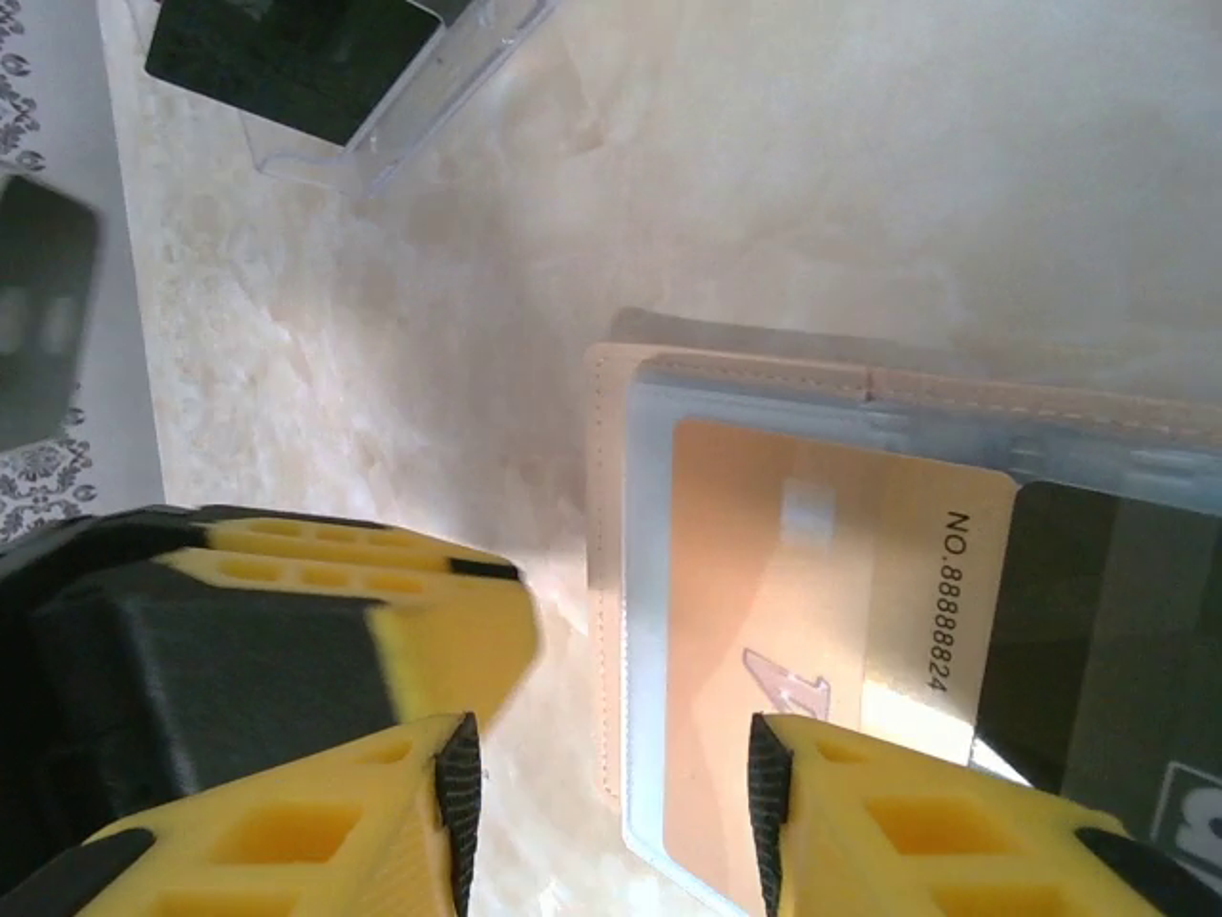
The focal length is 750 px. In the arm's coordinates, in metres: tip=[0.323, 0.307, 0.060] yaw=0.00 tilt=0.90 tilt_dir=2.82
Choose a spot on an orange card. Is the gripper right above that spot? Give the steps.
Orange card: at (804, 572)
Where the gripper would land: (809, 657)
Error right in the picture: about -0.002 m
Error up in the picture: about 0.013 m
Picture right, in the arm's axes = (cos(yaw), sin(yaw)) = (cos(0.00), sin(0.00)) = (1.000, 0.000)
Picture up, in the arm's axes = (-sin(yaw), cos(yaw)) = (0.000, 1.000)
Move = error right * picture right + error up * picture up = -0.002 * (1.000, 0.000) + 0.013 * (0.000, 1.000) = (-0.002, 0.013) m
Goal = tip + move = (0.323, 0.307) + (-0.002, 0.013) = (0.321, 0.320) m
Length of the move = sqrt((-0.002)^2 + 0.013^2) = 0.013 m
Lined up (within 0.02 m)? 0.013 < 0.02, so yes
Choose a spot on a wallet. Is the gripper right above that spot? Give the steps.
Wallet: at (646, 633)
Where the gripper would land: (809, 657)
Error right in the picture: about -0.039 m
Error up in the picture: about -0.009 m, after correcting for the viewing angle (in raw pixels, the point is above the landing spot)
Picture right, in the arm's axes = (cos(yaw), sin(yaw)) = (cos(0.00), sin(0.00)) = (1.000, 0.000)
Picture up, in the arm's axes = (-sin(yaw), cos(yaw)) = (0.000, 1.000)
Move = error right * picture right + error up * picture up = -0.039 * (1.000, 0.000) + (-0.009) * (0.000, 1.000) = (-0.039, -0.009) m
Goal = tip + move = (0.323, 0.307) + (-0.039, -0.009) = (0.284, 0.298) m
Length of the move = sqrt((-0.039)^2 + (-0.009)^2) = 0.040 m
Lined up (within 0.02 m)? 0.040 >= 0.02, so no
